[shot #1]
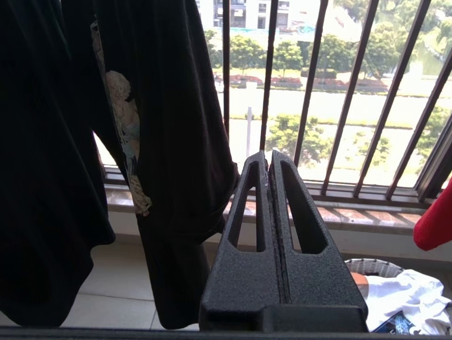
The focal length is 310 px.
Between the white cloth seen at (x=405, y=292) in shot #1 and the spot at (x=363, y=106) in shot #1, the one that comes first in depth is the white cloth seen at (x=405, y=292) in shot #1.
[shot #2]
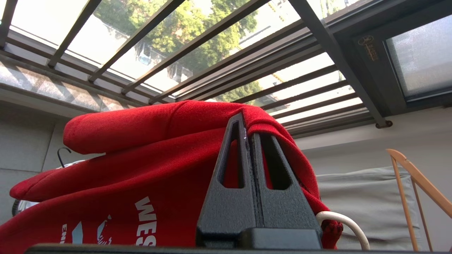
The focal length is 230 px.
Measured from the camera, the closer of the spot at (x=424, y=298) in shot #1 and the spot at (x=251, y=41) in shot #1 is the spot at (x=424, y=298) in shot #1.
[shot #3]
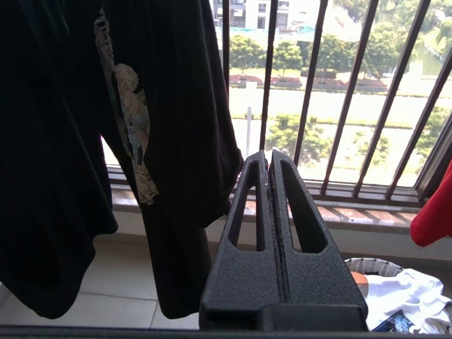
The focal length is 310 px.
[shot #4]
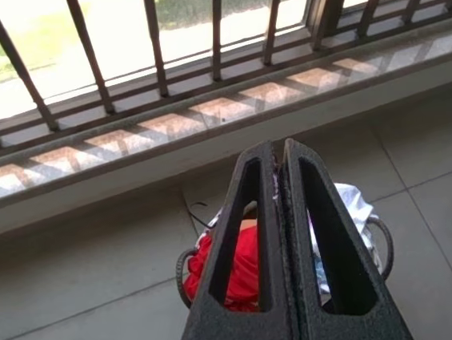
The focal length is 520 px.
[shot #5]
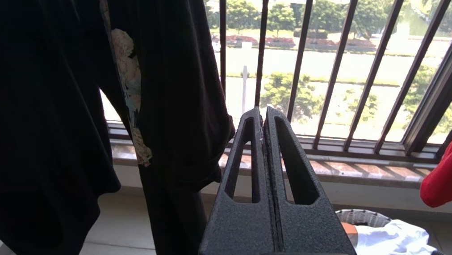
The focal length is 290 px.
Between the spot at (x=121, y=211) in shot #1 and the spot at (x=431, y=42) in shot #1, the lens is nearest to the spot at (x=431, y=42) in shot #1.
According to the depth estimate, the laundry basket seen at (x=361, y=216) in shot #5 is 102.1 centimeters from the camera.
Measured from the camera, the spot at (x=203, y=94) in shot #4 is 136.6 centimeters away.
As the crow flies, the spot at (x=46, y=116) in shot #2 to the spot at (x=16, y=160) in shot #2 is 23.6 centimeters.
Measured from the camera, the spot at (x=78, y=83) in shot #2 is 95.9 centimeters away.
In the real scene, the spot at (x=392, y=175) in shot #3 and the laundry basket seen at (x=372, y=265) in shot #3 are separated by 54.8 centimeters, point to point.
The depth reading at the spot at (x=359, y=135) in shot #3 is 126.2 centimeters.
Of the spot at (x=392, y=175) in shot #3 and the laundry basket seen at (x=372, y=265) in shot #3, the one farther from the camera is the spot at (x=392, y=175) in shot #3.
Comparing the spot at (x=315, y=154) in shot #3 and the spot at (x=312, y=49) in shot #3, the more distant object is the spot at (x=315, y=154) in shot #3.
